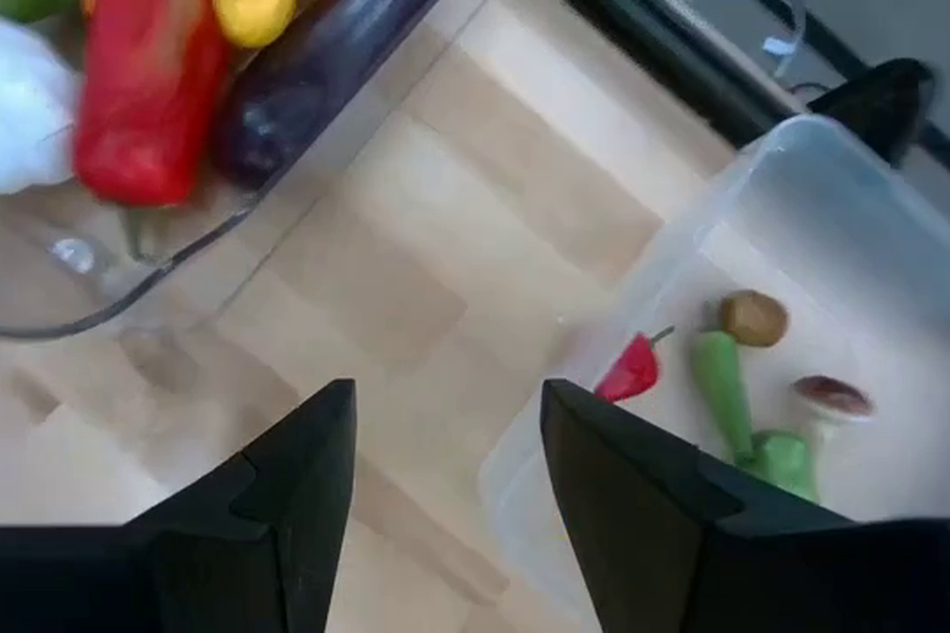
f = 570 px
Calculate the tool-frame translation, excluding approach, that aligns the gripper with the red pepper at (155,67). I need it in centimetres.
9.5 cm left and 6.5 cm up

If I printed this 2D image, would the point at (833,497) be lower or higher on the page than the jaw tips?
Lower

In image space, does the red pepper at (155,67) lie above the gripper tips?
Yes

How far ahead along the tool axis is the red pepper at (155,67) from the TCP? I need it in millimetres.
Around 108 mm

